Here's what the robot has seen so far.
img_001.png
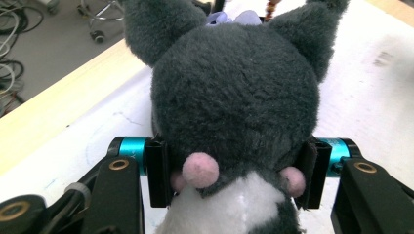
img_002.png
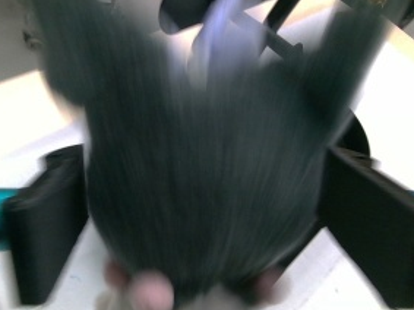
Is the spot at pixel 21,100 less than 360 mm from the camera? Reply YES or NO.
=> YES.
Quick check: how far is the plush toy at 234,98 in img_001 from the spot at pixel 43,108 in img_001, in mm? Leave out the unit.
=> 332
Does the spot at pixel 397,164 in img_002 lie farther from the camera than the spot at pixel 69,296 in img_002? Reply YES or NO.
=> YES.
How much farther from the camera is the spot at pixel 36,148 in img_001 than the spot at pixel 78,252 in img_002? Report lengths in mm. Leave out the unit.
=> 34
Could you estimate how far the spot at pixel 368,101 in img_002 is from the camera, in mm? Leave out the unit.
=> 447
